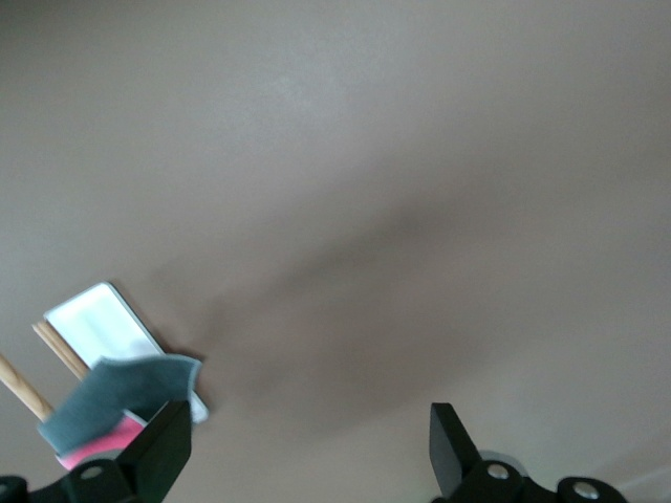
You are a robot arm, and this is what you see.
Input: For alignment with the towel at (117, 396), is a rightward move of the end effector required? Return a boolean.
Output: False
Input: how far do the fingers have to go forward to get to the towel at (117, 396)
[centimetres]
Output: 30.7cm.
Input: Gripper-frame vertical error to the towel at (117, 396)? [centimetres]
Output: Down: 13.4cm.
